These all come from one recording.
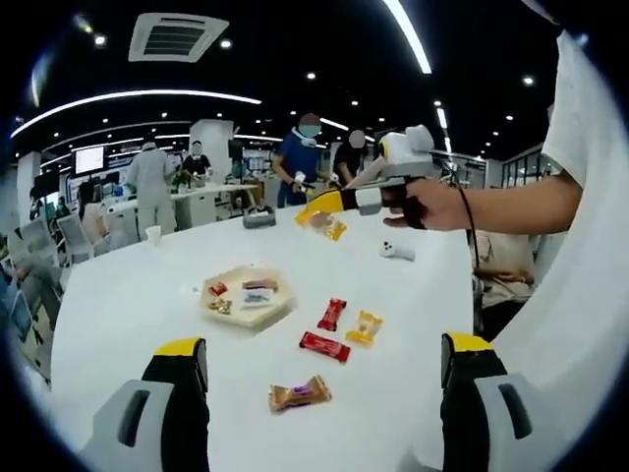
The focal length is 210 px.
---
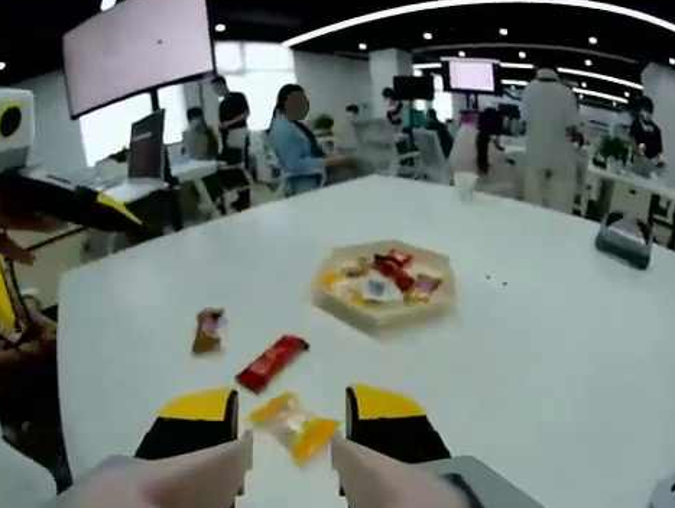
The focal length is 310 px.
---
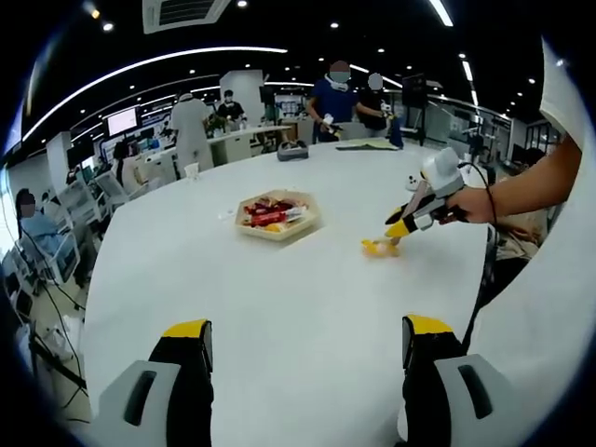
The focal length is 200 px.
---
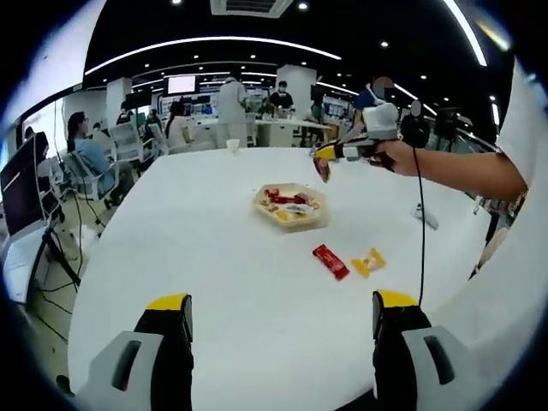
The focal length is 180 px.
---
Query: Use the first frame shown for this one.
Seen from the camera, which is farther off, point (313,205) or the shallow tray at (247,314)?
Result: The shallow tray at (247,314).
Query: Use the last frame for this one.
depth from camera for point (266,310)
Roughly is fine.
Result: Around 0.25 m.
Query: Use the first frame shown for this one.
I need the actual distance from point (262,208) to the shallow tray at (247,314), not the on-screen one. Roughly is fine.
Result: Around 0.72 m.
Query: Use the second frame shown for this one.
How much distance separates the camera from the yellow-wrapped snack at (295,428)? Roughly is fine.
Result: Around 0.23 m.
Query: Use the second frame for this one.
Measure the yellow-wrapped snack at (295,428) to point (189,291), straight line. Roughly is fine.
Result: Around 0.32 m.
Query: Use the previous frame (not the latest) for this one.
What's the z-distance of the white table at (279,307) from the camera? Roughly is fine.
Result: Around 0.28 m.
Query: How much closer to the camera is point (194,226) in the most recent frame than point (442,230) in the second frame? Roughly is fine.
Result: 0.26 m.
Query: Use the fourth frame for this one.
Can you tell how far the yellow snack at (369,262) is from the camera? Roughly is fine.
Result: Around 0.33 m.
